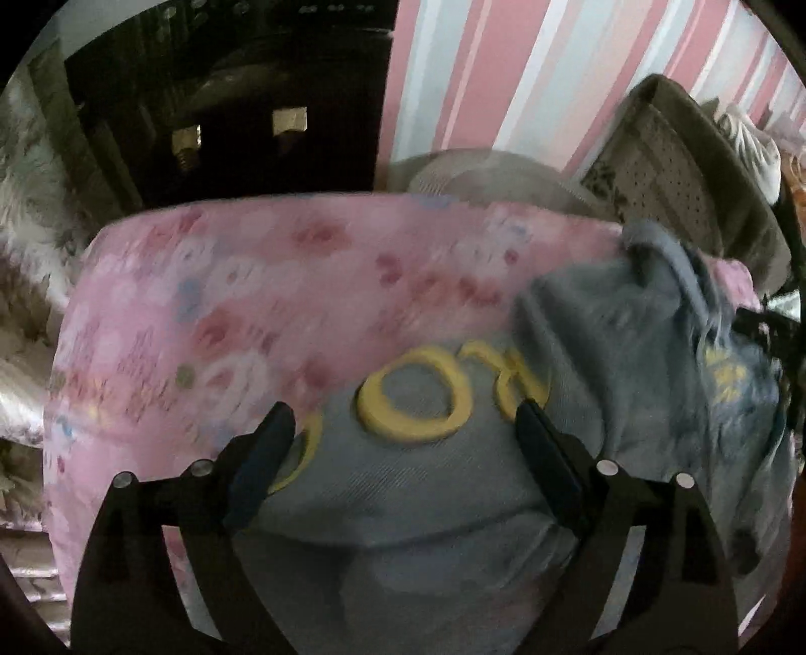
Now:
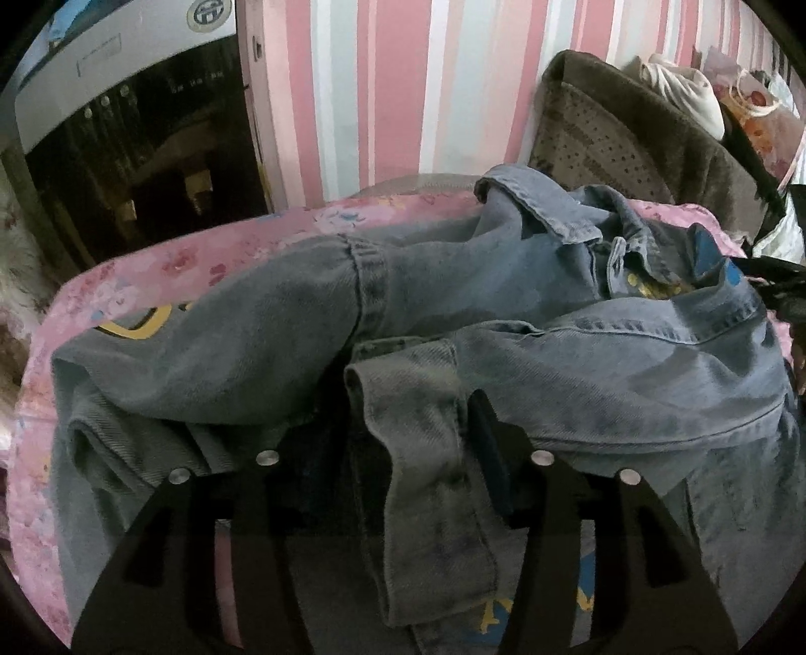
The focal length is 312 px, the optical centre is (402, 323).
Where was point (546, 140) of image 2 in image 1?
[617, 150]
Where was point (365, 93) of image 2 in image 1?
[464, 59]
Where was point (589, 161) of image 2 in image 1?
[655, 186]
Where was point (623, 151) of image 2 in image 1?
[690, 190]
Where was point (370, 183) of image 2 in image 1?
[442, 147]
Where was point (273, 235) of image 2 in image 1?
[444, 231]
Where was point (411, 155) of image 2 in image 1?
[489, 131]
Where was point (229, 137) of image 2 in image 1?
[351, 80]
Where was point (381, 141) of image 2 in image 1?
[466, 109]
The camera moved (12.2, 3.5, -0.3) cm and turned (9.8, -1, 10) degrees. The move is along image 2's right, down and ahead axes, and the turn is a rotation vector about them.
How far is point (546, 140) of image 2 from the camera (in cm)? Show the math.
Same point in image 1: (617, 150)
Lens distortion: too large to triangulate
Estimated depth ~ 65.8 cm
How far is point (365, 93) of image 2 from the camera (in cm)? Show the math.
Same point in image 1: (464, 59)
Lens distortion: too large to triangulate
Estimated depth ~ 52.2 cm
